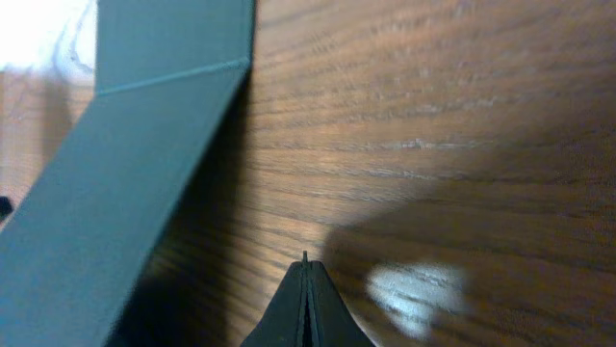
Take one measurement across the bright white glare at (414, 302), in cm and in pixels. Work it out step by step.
Real size: about 2.3 cm
Opposite edges: (375, 302), (463, 302)
Size in pixels = 463 - 375 = 88 px
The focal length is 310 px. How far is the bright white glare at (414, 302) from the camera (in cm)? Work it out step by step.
Depth = focal length * real size / size in pixels = 310 * 2.3 / 88 = 8.1 cm
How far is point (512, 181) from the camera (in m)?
0.068
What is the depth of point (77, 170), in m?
0.180
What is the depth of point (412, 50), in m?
0.082
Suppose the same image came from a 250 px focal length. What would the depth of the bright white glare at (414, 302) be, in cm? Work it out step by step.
Depth = focal length * real size / size in pixels = 250 * 2.3 / 88 = 6.5 cm
